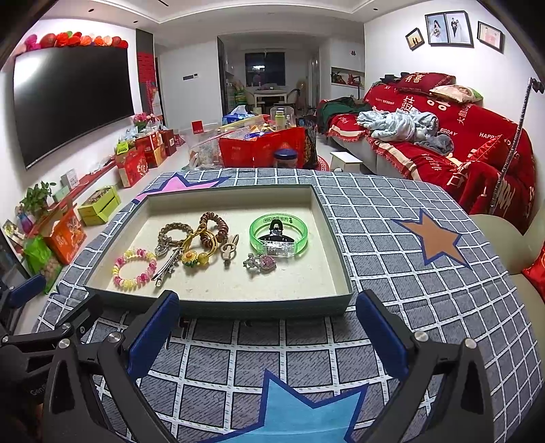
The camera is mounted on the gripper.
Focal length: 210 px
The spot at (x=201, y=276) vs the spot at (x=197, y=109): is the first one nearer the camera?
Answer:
Yes
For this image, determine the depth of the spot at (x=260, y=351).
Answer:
16.1 cm
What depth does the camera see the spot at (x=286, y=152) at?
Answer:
73.9 cm
